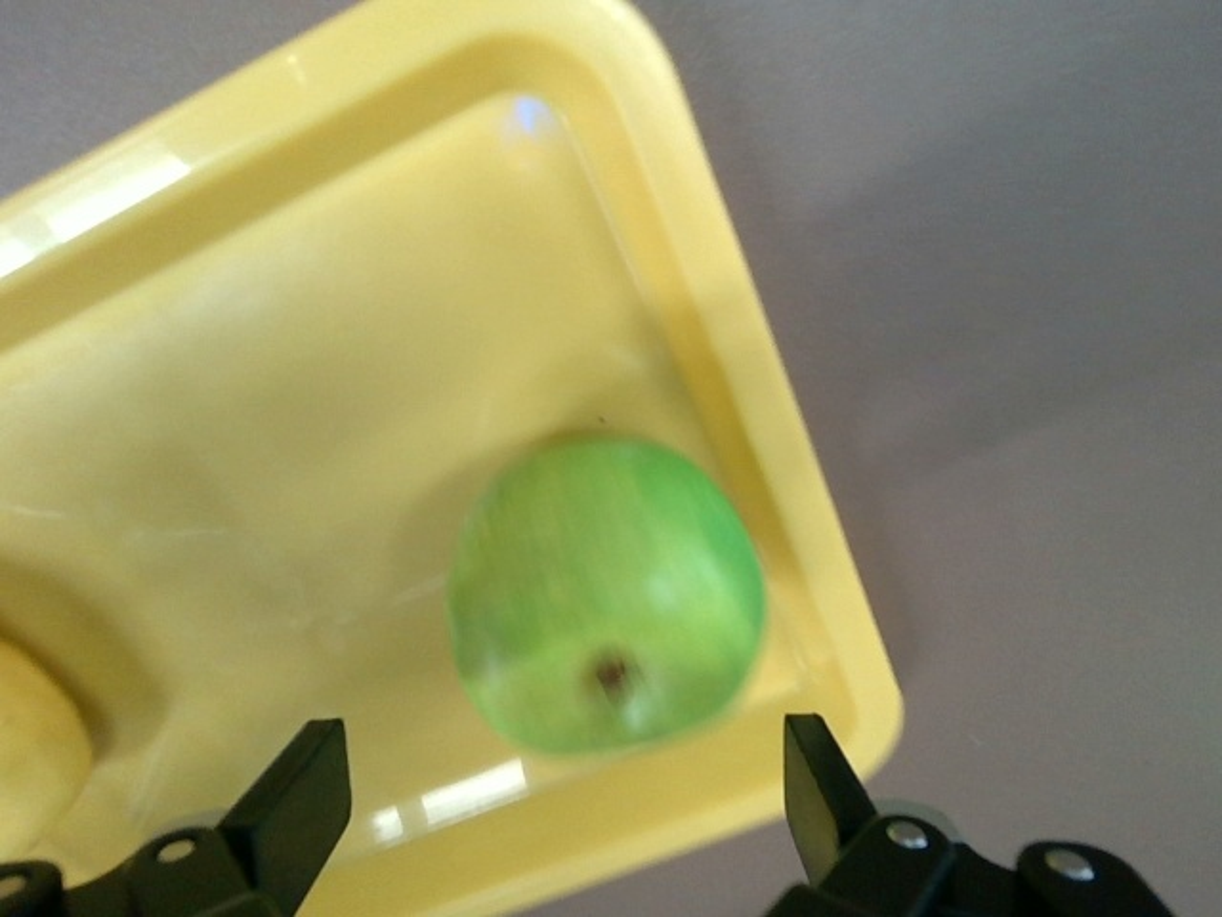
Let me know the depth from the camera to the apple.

approx. 15.5 centimetres

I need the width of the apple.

approx. 7.3 centimetres

